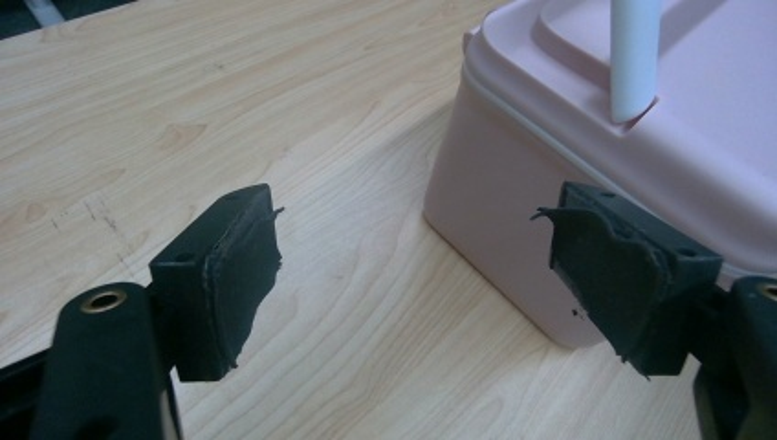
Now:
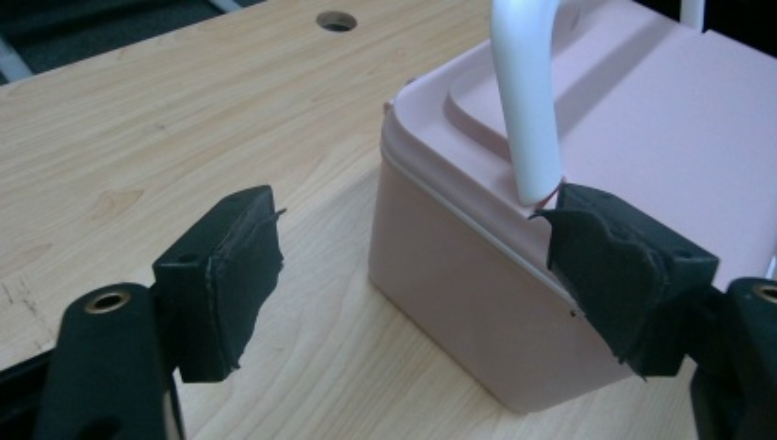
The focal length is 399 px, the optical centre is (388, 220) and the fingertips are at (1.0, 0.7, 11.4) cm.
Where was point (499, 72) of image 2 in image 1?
out of view
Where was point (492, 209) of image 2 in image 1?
[580, 130]
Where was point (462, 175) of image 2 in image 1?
[552, 94]
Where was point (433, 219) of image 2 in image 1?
[510, 144]
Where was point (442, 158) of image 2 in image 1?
[531, 78]
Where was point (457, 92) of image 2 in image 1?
[548, 15]
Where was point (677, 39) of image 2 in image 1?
out of view
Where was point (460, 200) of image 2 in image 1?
[546, 121]
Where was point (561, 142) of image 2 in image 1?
[660, 59]
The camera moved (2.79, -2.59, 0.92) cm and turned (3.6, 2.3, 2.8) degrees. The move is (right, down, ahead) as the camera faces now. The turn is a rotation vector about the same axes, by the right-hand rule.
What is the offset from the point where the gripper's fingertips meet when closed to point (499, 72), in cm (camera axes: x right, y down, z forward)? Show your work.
In image 1: out of view, so can't triangulate
Depth by eye: about 12.1 cm
Right of the camera = (x - centre x) * depth / focal length = (499 - 388) * 12.1 / 399 = 3.4 cm
Down from the camera = (y - centre y) * depth / focal length = (72 - 220) * 12.1 / 399 = -4.5 cm
Offset = (right, down, depth) - fingertips = (3.4, -4.5, 12.1) - (1.0, 0.7, 11.4) = (2.4, -5.2, 0.7) cm
Between the fingers? no
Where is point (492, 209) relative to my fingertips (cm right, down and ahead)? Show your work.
In image 1: (580, 130)
Lens distortion: small
With the camera's turn undone = (580, 130) rotated by (-3.6, -2.3, -2.8) degrees = (555, 149)
Parallax in x = 555 - 492 = 63 px
Pixels from centre = 555 - 388 = 167 px
Depth = (focal length * move right - pixels from centre * move ahead) / parallax = (399 * 2.79 - 167 * 0.92) / 63 = (1113.21 - 153.64) / 63 = 959.57 / 63 = 15.2 cm
Right of the camera = (x - centre x) * depth / focal length = (492 - 388) * 15.2 / 399 = 4.0 cm
Down from the camera = (y - centre y) * depth / focal length = (209 - 220) * 15.2 / 399 = -0.4 cm
Offset = (right, down, depth) - fingertips = (4.0, -0.4, 15.2) - (1.0, 0.7, 11.4) = (3.0, -1.1, 3.8) cm
Between the fingers? no
